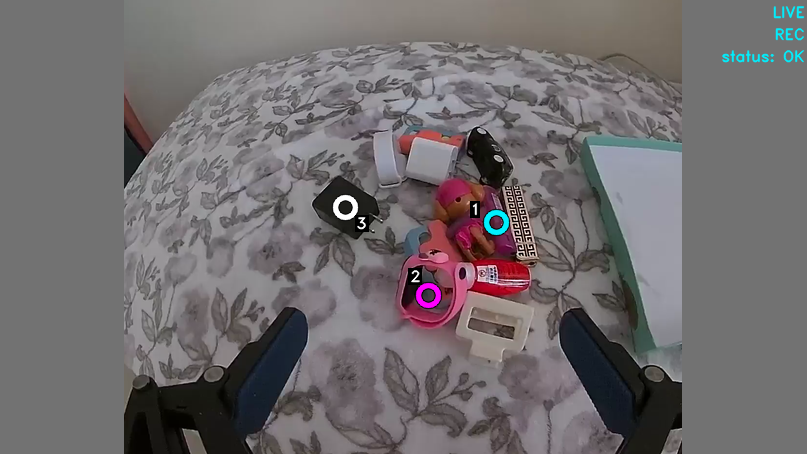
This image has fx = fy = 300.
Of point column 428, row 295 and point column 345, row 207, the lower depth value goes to point column 428, row 295.
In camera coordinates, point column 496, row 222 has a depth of 24.3 cm.
